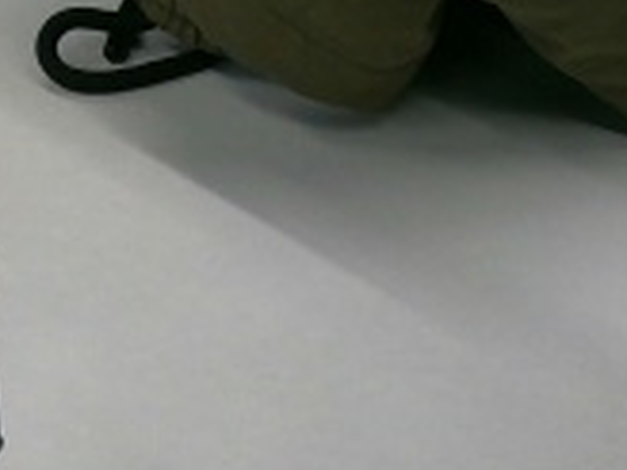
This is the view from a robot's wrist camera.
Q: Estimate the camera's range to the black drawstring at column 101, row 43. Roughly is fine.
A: 23 centimetres
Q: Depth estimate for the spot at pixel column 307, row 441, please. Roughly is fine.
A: 15 centimetres
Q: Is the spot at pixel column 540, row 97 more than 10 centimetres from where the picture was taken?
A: yes
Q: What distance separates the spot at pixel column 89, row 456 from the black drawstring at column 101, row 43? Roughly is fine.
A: 13 centimetres
